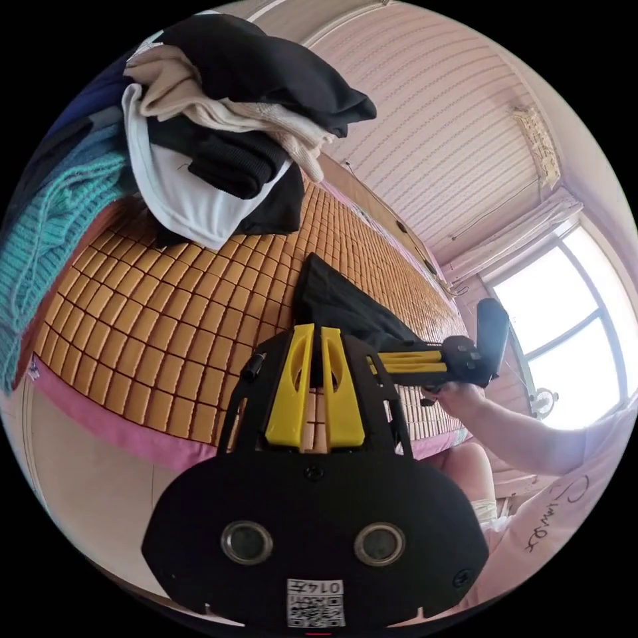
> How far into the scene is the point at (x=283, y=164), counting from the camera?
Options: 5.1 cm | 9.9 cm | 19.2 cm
19.2 cm
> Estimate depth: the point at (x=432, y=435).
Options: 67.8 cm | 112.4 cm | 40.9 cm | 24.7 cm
40.9 cm
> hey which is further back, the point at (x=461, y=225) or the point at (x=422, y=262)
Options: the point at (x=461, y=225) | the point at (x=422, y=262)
the point at (x=461, y=225)
